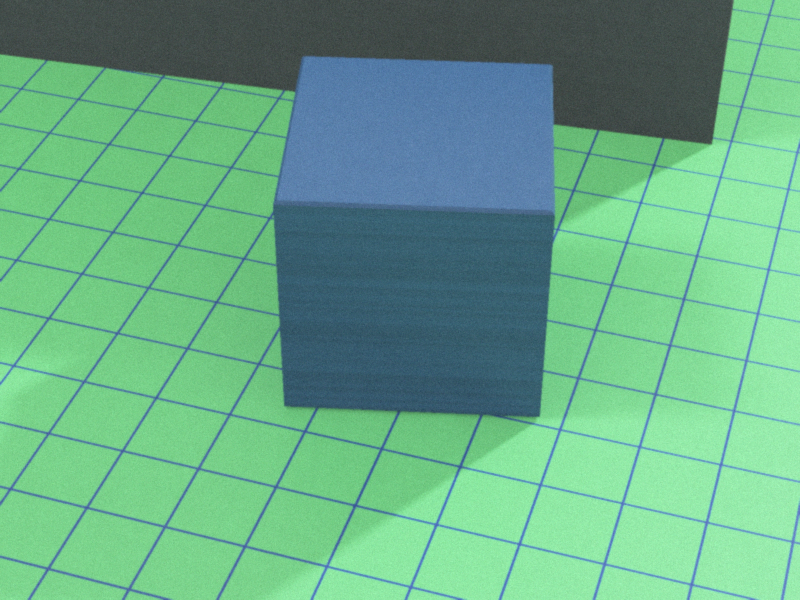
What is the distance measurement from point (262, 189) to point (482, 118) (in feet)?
0.34

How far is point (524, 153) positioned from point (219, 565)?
0.384 ft

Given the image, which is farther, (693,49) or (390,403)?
(693,49)

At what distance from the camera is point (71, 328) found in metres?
0.45

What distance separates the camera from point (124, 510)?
0.40 meters

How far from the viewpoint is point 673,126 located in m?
0.51

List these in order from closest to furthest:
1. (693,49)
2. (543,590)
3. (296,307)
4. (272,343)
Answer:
1. (543,590)
2. (296,307)
3. (272,343)
4. (693,49)

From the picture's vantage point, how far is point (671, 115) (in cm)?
50.8

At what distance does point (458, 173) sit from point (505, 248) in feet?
0.07

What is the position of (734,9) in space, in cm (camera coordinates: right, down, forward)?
(11.2, -9.7, 57.3)

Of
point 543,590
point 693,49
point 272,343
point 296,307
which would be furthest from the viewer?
point 693,49

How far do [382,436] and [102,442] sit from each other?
6.7cm

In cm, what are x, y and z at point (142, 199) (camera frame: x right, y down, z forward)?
(-7.4, -2.9, 48.9)

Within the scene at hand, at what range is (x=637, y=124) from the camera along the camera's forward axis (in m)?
0.51

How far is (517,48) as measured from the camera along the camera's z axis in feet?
1.66

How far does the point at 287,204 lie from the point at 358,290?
0.03 meters

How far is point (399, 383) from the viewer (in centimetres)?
41.4

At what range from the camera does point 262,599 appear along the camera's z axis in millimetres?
374

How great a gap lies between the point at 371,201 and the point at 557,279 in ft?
0.31

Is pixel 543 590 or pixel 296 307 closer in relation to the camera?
pixel 543 590

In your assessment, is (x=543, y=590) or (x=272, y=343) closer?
(x=543, y=590)

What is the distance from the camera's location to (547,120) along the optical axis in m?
0.41

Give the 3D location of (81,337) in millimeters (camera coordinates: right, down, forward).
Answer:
(-82, 10, 442)
